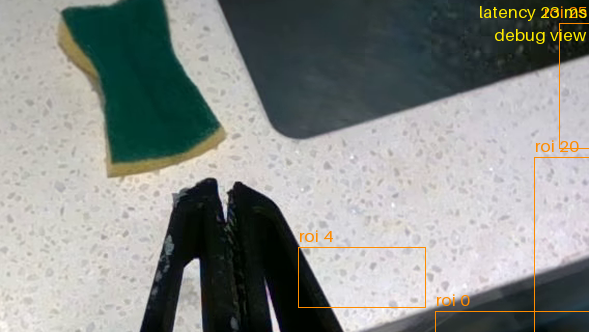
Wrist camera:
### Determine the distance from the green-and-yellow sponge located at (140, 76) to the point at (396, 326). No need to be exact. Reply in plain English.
~16 centimetres

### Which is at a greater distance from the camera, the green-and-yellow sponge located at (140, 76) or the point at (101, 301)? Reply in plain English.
The green-and-yellow sponge located at (140, 76) is further.

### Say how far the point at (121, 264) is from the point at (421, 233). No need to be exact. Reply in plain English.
Just about 13 centimetres.

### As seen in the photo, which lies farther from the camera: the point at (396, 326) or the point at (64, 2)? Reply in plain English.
It's the point at (64, 2).

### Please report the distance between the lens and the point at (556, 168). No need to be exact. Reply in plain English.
33 centimetres from the camera.

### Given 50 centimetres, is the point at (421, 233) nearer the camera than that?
Yes.

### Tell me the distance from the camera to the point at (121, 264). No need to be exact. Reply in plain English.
The point at (121, 264) sits about 28 centimetres away.

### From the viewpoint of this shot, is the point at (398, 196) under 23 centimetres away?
No.

